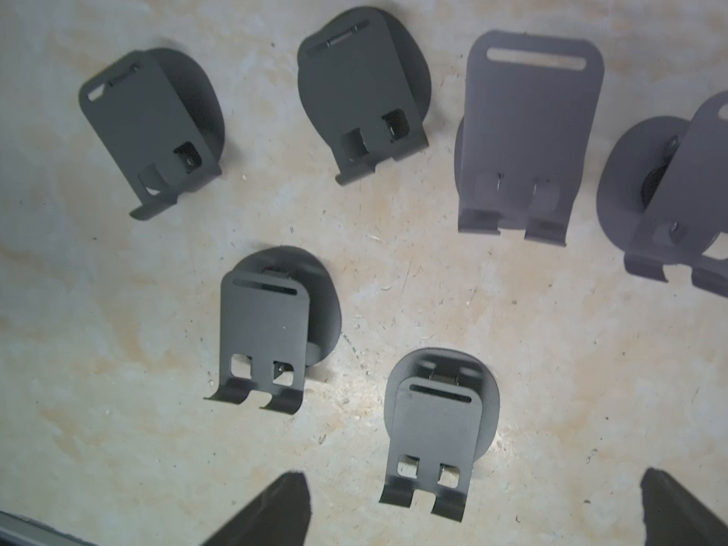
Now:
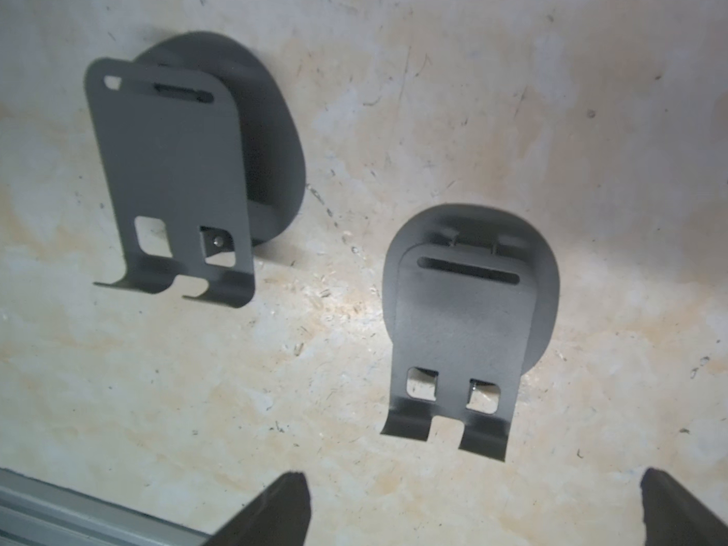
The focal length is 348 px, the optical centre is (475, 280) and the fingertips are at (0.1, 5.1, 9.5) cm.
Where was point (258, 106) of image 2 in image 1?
[318, 287]
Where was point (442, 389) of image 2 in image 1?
[421, 470]
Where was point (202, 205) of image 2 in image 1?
[277, 348]
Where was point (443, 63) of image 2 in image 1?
[429, 271]
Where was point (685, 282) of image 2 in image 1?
[576, 400]
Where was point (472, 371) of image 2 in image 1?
[442, 457]
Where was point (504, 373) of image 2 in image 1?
[462, 459]
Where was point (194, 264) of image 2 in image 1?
[264, 384]
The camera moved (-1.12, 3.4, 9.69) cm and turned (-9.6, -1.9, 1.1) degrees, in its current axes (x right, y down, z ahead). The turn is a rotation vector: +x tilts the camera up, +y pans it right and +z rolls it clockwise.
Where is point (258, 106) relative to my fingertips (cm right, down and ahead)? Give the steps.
In image 1: (318, 287)
Lens distortion: small, but non-square pixels can throw off triangulation
Estimated depth ≈ 14.0 cm
Right of the camera ≈ -8.7 cm
Down from the camera ≈ -6.5 cm
From the fingertips = (right, down, depth) - fingertips = (-8.7, -6.5, 14.0) - (0.1, 5.1, 9.5) = (-8.8, -11.6, 4.5) cm
Would the fingertips close on that exact spot? no
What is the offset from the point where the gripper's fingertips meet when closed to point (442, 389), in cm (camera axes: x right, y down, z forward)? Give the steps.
In image 1: (421, 470)
Lens distortion: small, but non-square pixels can throw off triangulation
Estimated depth ≈ 16.0 cm
Right of the camera ≈ -1.6 cm
Down from the camera ≈ 4.7 cm
From the fingertips = (right, down, depth) - fingertips = (-1.6, 4.7, 16.0) - (0.1, 5.1, 9.5) = (-1.7, -0.4, 6.5) cm
Would the fingertips close on that exact spot? no
